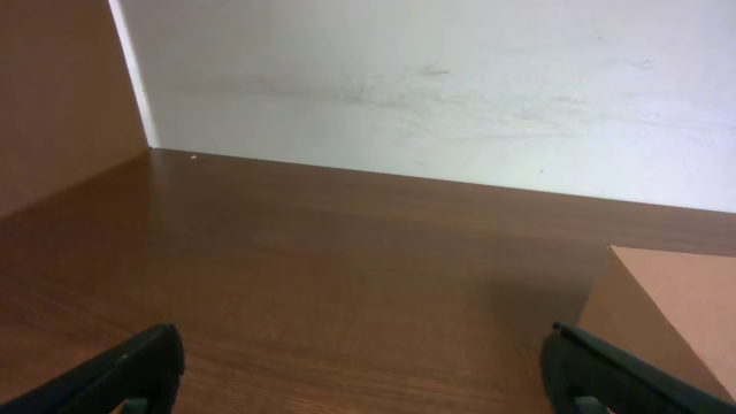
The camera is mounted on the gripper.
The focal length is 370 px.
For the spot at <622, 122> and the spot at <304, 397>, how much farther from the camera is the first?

Roughly 24.7 cm.

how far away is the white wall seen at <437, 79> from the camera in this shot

Roughly 54.5 cm.

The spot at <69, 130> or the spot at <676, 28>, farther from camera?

The spot at <69, 130>.

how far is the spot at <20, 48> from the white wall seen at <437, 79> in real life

Roughly 55.1 cm.

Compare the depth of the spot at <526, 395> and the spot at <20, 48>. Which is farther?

The spot at <20, 48>.

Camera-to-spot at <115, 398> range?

Roughly 7.1 cm.

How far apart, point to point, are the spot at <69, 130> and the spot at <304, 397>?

Roughly 54.5 cm.

